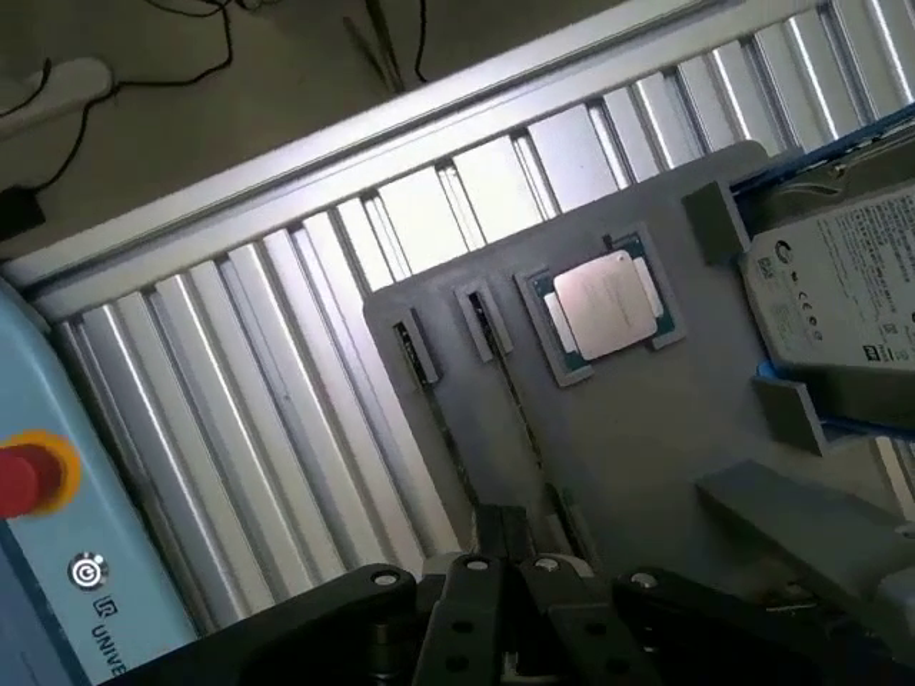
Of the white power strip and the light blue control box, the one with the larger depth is the white power strip.
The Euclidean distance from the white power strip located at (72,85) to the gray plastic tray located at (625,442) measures 1303 millimetres.
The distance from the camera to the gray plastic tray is 271 millimetres.
